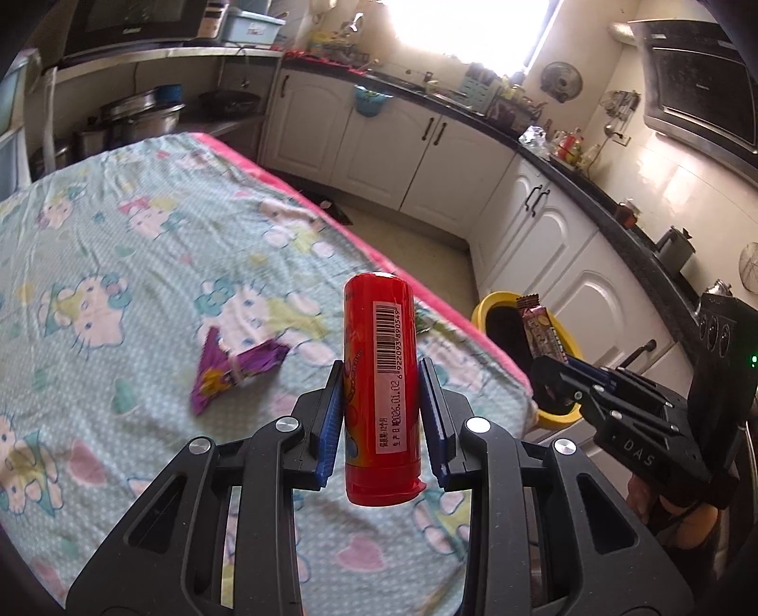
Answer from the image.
Prompt: From the camera's view, to reach the red tube, which way must the brown candy-bar wrapper travel horizontally?
Response: left

Prompt: With respect to the picture, does the brown candy-bar wrapper head down or up to reach the red tube?
Response: down

Prompt: to bring the red tube to the brown candy-bar wrapper, closer to camera or farther from camera?
Response: farther

Prompt: Is the red tube narrow enough for fingers limited to a 1.2 centimetres opening? True or false?
Response: false

